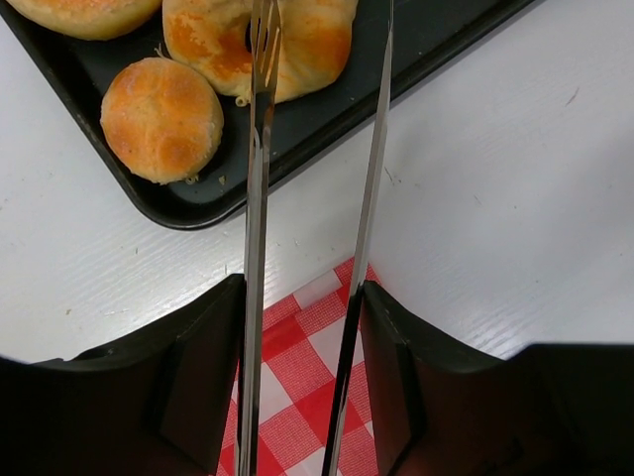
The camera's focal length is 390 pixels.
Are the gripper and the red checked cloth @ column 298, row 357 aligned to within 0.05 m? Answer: No.
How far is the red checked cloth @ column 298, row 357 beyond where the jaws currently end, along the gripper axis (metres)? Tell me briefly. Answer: Looks like 0.010 m.
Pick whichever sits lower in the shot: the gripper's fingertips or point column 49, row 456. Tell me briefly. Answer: In the shot, point column 49, row 456 appears lower than the gripper's fingertips.
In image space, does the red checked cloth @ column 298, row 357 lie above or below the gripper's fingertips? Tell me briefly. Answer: In the image, the red checked cloth @ column 298, row 357 is below the gripper's fingertips.
